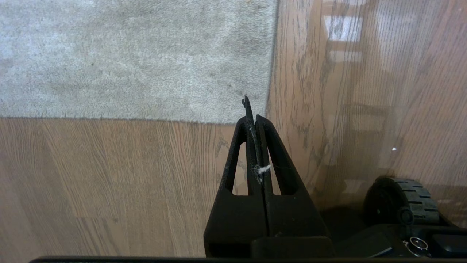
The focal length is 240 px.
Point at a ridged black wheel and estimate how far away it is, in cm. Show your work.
Position in the image: (396, 194)
Endpoints: (365, 200), (433, 200)
Apparent size = 433 - 365 = 68 px
Physical size ~ 13.5 cm
Depth = focal length * physical size / apparent size = 240 * 13.5 / 68 = 47.6 cm
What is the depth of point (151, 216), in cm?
61.7
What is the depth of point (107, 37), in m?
0.427
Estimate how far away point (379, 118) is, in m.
0.482
